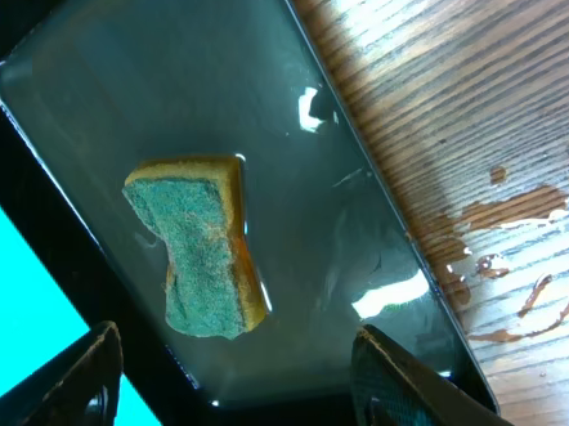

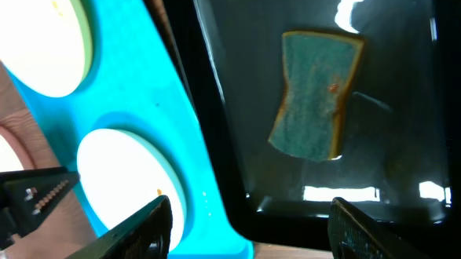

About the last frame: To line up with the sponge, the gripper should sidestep right.
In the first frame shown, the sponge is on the left.
